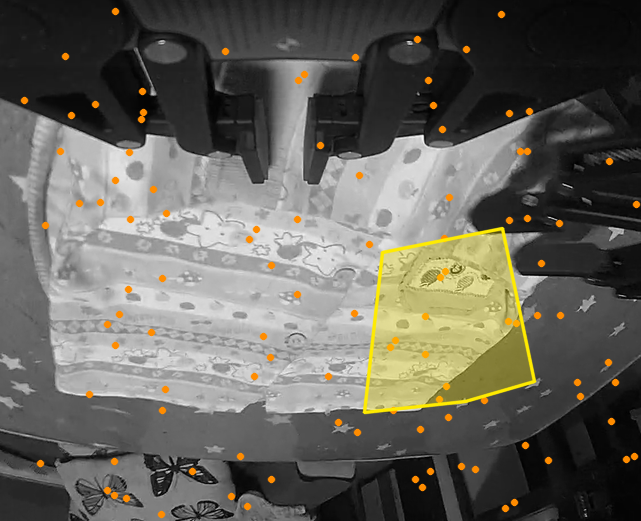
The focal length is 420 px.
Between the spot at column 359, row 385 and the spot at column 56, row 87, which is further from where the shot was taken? the spot at column 359, row 385
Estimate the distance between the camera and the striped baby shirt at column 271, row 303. approximately 0.256 meters
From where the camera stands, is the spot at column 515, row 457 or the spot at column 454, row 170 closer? the spot at column 454, row 170
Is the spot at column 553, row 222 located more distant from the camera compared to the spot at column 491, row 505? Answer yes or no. no
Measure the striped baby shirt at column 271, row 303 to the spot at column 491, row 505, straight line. approximately 2.696 meters
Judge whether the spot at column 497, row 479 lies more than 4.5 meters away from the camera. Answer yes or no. no
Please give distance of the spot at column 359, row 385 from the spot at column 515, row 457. approximately 2.874 meters
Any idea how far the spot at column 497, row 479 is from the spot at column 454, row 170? approximately 2.836 meters
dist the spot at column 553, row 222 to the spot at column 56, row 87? approximately 0.180 meters
